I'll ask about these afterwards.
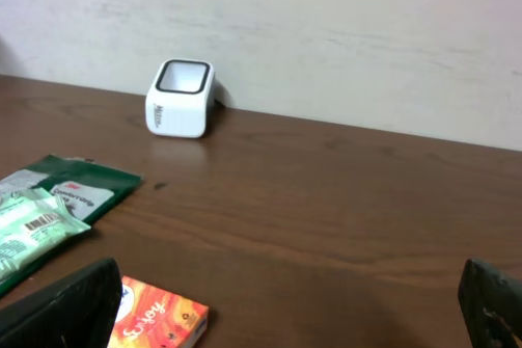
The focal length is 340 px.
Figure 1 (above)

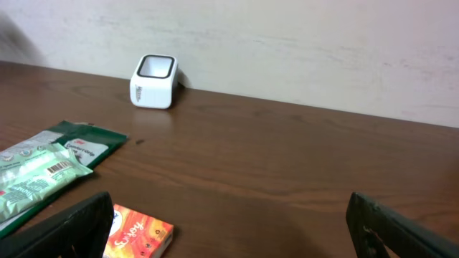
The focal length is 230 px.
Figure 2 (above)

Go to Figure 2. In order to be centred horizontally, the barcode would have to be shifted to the right.
